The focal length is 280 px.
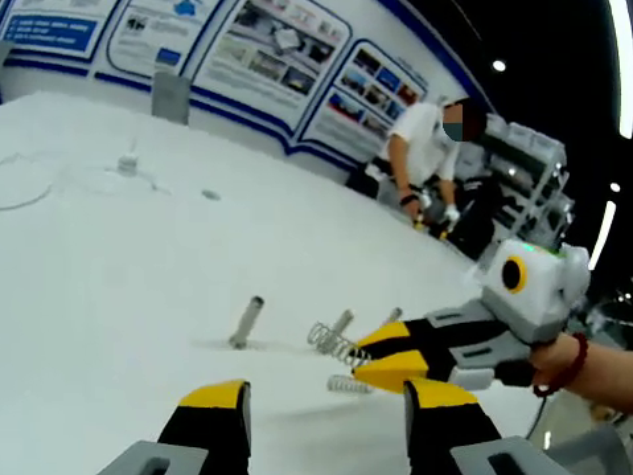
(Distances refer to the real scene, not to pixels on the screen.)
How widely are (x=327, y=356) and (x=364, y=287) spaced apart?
214mm

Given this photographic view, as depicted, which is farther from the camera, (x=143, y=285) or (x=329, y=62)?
(x=329, y=62)

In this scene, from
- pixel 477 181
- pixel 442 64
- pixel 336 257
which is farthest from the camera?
pixel 442 64

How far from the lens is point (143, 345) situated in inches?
7.34

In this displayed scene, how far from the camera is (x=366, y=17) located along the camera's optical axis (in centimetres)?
182.4

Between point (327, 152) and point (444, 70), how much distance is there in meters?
1.626

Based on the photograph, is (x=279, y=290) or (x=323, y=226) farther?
(x=323, y=226)

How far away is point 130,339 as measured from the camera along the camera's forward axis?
0.601 ft

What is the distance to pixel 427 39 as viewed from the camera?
2.103 metres

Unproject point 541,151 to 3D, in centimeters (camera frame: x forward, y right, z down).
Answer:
(174.3, 191.6, -76.9)

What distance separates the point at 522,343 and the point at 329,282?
317mm

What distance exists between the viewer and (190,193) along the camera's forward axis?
46.7 centimetres

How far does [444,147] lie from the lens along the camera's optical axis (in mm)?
1483

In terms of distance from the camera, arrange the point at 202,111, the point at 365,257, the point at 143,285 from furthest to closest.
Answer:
the point at 202,111 > the point at 365,257 > the point at 143,285

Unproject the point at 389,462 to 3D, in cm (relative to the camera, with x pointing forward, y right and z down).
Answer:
(19.1, 6.6, 20.7)

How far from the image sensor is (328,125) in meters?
2.326

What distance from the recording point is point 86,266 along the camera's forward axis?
0.211 metres

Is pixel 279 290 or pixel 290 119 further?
pixel 290 119

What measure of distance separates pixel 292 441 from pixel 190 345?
4.69 inches

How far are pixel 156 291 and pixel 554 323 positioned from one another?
1.155 ft

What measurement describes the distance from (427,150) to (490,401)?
141.7cm

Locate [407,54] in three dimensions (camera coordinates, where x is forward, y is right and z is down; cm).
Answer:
(215.2, 85.0, -175.1)

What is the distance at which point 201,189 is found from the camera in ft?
1.651
